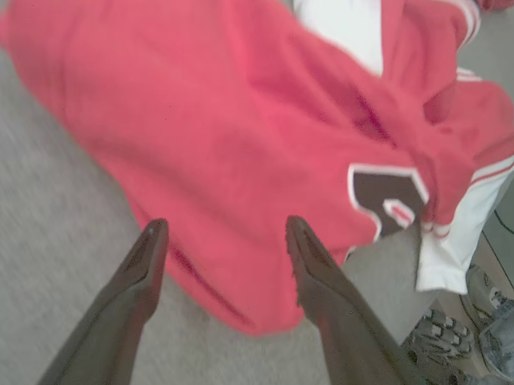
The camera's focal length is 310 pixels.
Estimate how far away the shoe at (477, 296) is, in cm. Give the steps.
Physical size ≈ 9.0 cm
Edges: (464, 308), (492, 284)
Apparent size = sqrt((492 - 464)^2 + (308 - 284)^2) = 37 px
Distance = focal length * physical size / apparent size = 310 * 9.0 / 37 = 75.4 cm
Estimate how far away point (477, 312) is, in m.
0.73
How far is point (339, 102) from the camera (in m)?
0.15
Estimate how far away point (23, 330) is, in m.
0.12
